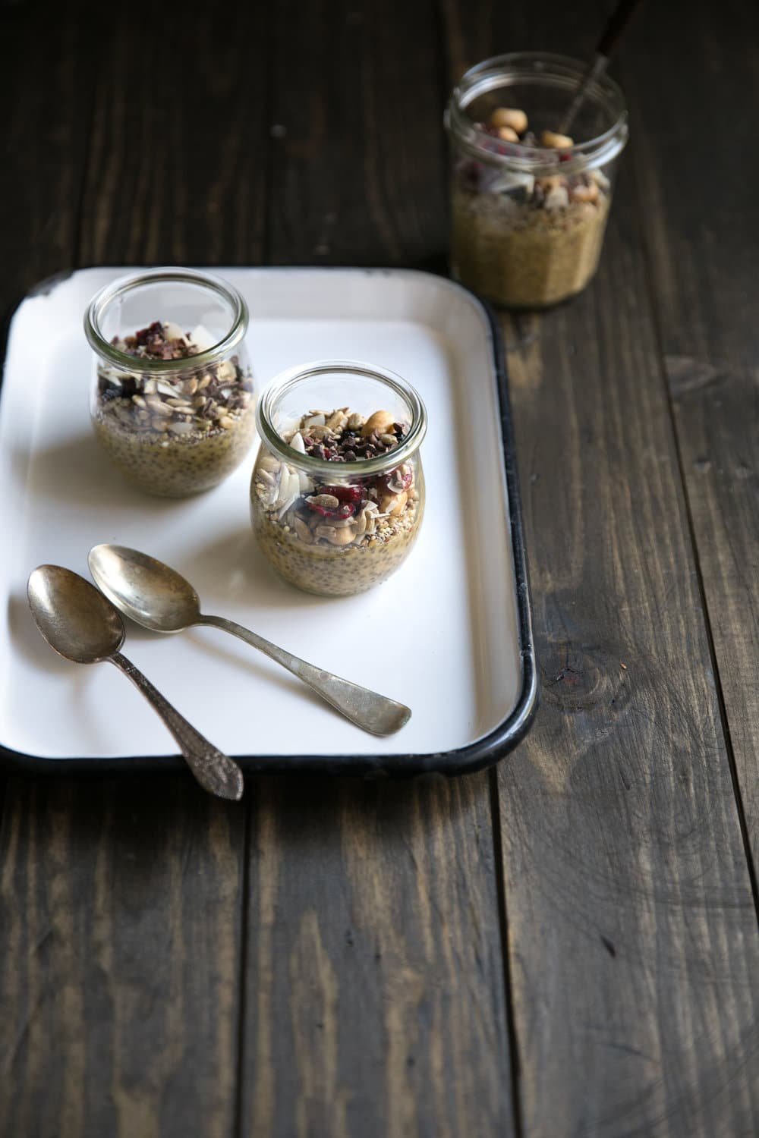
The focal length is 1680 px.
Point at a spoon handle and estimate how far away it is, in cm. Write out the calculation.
Pixel: (327, 684)
Opposite edges: (202, 616), (401, 725)
Apparent span = √((401 - 202)² + (725 - 616)²) = 227 px
Real span ≈ 9.1 cm
Distance = focal length × real span / apparent span = 1680 × 9.1 / 227 = 67.3 cm
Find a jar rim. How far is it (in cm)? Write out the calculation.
Pixel: (537, 74)
Opposite edges: (451, 97), (626, 124)
Apparent span = √((626 - 451)² + (124 - 97)²) = 177 px
Real span ≈ 8.7 cm
Distance = focal length × real span / apparent span = 1680 × 8.7 / 177 = 82.6 cm
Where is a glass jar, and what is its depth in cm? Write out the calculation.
Pixel: (531, 177)
Opposite edges: (520, 306), (540, 54)
Apparent span = √((540 - 520)² + (306 - 54)²) = 253 px
Real span ≈ 12.2 cm
Distance = focal length × real span / apparent span = 1680 × 12.2 / 253 = 81.0 cm
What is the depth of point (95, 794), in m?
0.661
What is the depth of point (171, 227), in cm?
87.4
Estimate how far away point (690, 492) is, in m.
0.771
